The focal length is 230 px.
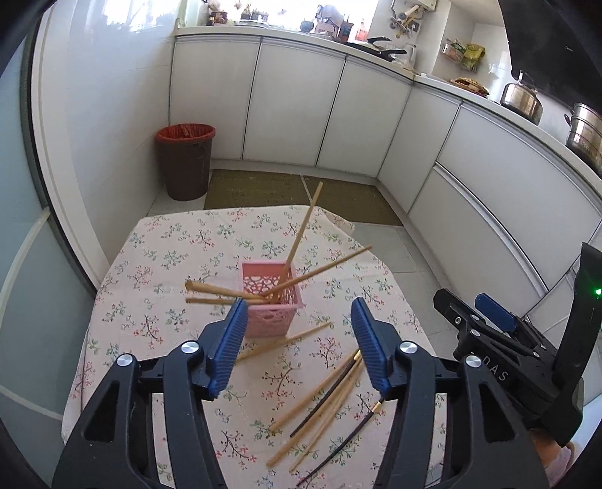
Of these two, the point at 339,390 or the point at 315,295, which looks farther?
the point at 315,295

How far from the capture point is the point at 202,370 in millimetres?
68

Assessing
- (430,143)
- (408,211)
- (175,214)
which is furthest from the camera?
(408,211)

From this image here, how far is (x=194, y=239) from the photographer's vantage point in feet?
1.462

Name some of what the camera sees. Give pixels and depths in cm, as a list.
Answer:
- floral cloth (181, 241): 43.4 cm
- red liner (186, 131): 88.7 cm

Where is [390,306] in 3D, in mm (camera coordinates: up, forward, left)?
(-122, 432, -180)

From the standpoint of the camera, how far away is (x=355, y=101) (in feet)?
3.242

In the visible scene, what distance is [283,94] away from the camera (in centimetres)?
92.1

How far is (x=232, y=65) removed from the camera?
76.8 cm

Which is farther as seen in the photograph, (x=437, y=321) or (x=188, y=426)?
(x=437, y=321)

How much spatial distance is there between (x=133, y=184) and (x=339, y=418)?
906 millimetres

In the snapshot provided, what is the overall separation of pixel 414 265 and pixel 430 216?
233 mm

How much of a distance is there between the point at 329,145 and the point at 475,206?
80.1 cm

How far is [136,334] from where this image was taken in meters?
0.278

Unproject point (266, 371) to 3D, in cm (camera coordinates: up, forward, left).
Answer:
(-18.2, 29.9, 5.0)

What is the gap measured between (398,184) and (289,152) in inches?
24.06

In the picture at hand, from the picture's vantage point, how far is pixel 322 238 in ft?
1.746

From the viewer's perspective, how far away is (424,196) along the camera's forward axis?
96.0 centimetres
